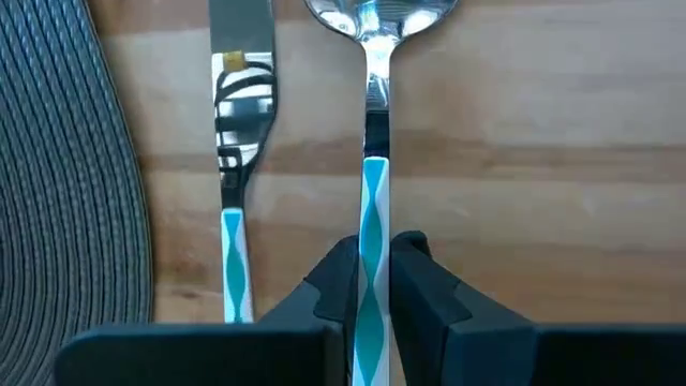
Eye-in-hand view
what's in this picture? a gripper is at the handle of a shiny metal spoon on a wooden surface, with another piece of cutlery and a dark woven mat to the left.
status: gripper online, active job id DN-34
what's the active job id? DN-34
Could you check if the knife at (238, 161) is closer to the camera than 2 inches? no
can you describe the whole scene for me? the camera looks down at a wooden surface with a metal spoon in the middle, its teal and white handle between two dark gripper fingers. to its left is a shiny flat-bladed utensil that looks like a knife, with a matching handle. a dark woven mat with a curved edge fills the left side.
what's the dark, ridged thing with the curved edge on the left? it looks like a woven placemat.
Distance of the spot at pixel (208, 78) from the lens? 4.1 inches
Tell me the distance between the knife at (238, 161) and the spoon at (371, 171). 1.7 inches
